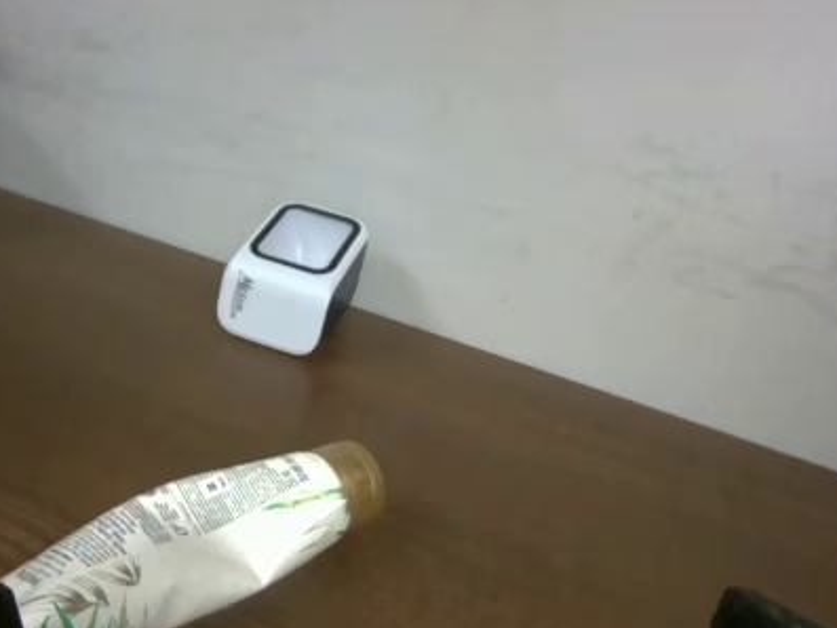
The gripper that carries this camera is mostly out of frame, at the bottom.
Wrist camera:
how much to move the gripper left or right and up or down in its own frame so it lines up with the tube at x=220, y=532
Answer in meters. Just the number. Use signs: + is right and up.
[-0.062, -0.120]
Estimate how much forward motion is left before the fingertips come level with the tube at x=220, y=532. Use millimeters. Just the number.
176
